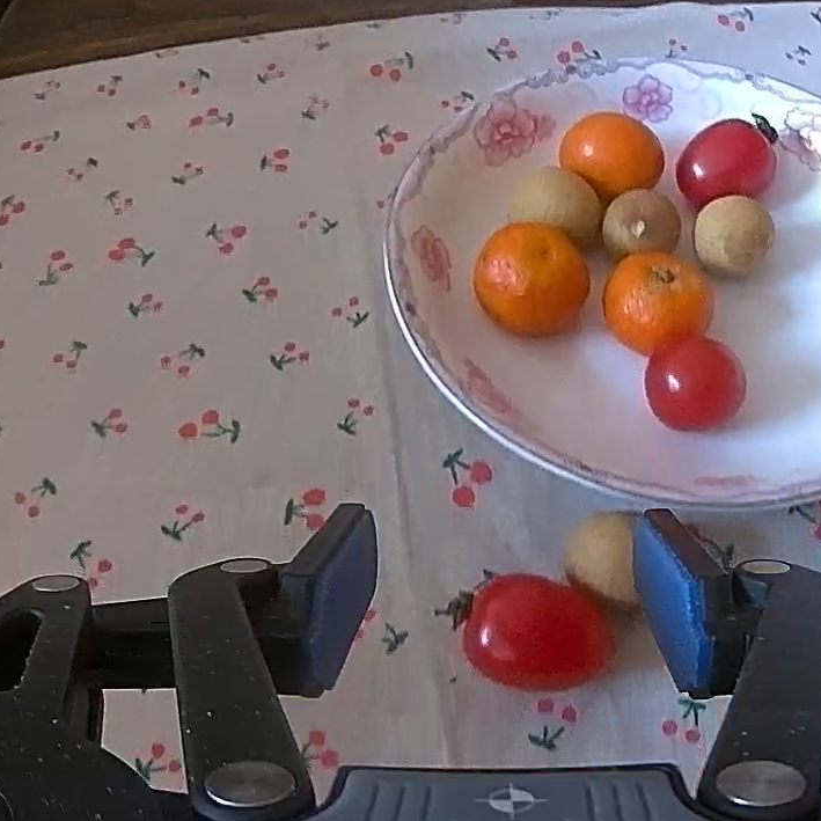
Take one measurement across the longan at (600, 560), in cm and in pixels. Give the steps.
Actual size: about 2.2 cm
Endpoints: (599, 513), (602, 599)
Apparent size = sqrt((602 - 599)^2 + (599 - 513)^2) = 86 px
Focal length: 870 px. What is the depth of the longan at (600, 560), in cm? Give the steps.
Distance from the camera = focal length * actual size / apparent size = 870 * 2.2 / 86 = 22.3 cm
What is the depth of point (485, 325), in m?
0.264
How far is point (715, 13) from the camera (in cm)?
38.3
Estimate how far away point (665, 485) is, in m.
0.213
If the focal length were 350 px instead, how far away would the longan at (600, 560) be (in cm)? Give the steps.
Distance from the camera = focal length * actual size / apparent size = 350 * 2.2 / 86 = 9.0 cm
